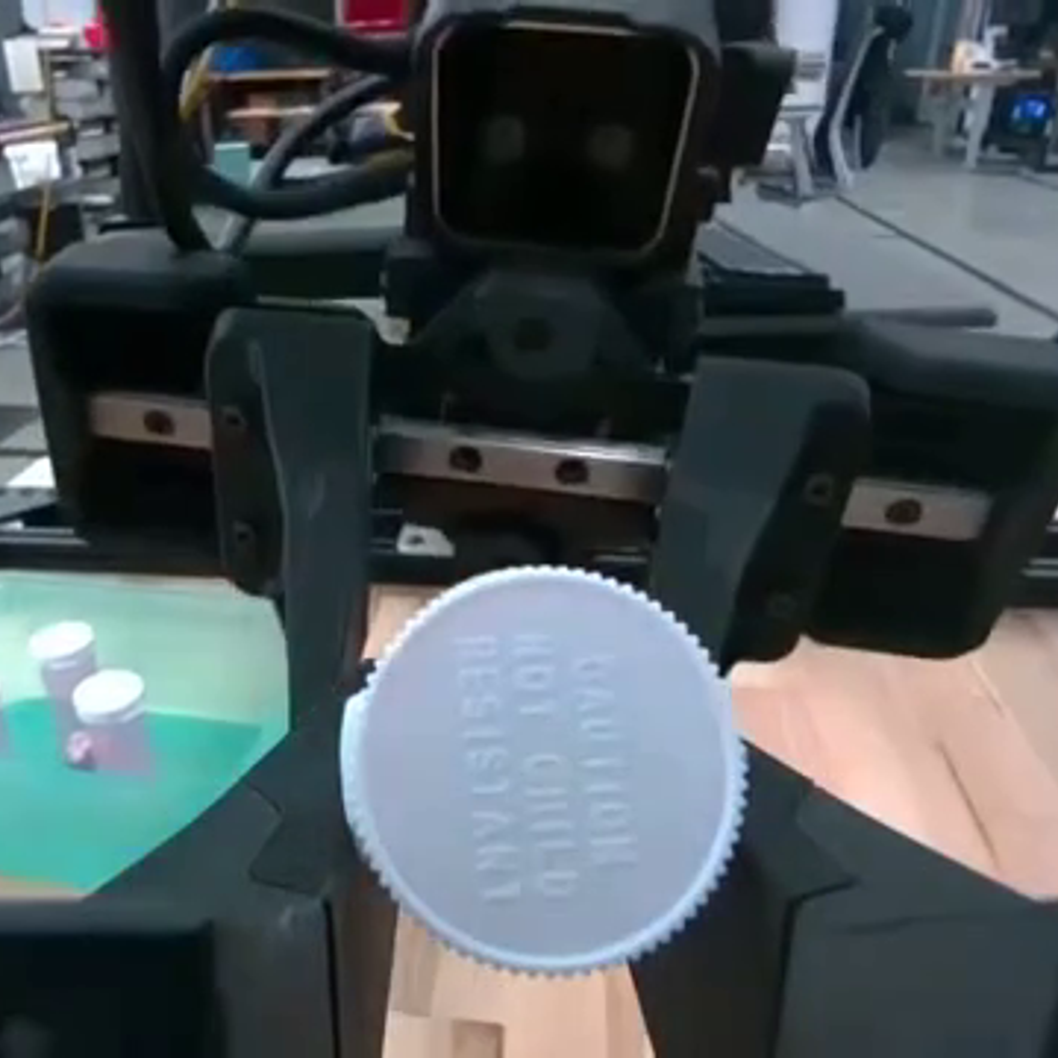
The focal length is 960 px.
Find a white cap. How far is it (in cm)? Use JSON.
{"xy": [548, 771], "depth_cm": 6.3}
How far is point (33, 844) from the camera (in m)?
0.36
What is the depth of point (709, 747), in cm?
6.3
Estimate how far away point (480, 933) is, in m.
0.06
